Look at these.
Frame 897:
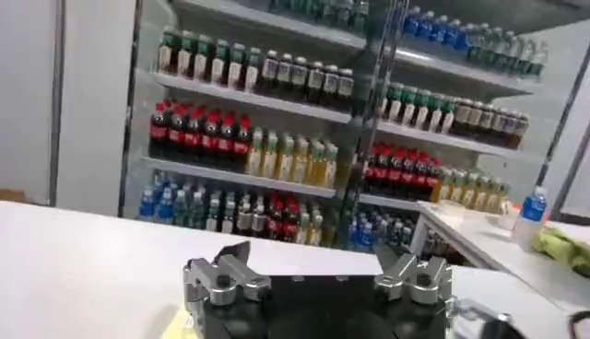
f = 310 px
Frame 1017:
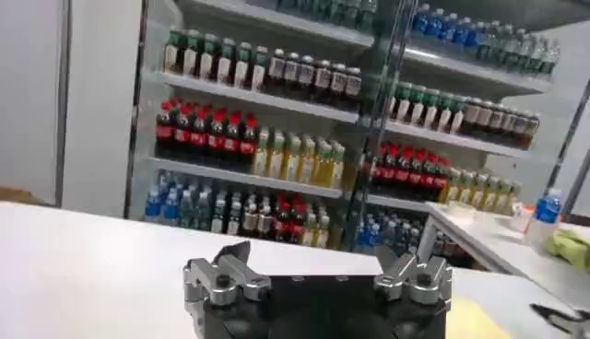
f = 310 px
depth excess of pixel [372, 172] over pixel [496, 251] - 1.4 ft
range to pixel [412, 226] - 5.2 ft
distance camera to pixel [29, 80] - 5.7 ft
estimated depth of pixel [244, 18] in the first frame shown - 4.4 ft
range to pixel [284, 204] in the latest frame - 4.7 ft
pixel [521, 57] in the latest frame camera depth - 4.9 ft
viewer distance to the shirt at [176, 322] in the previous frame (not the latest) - 1.3 ft
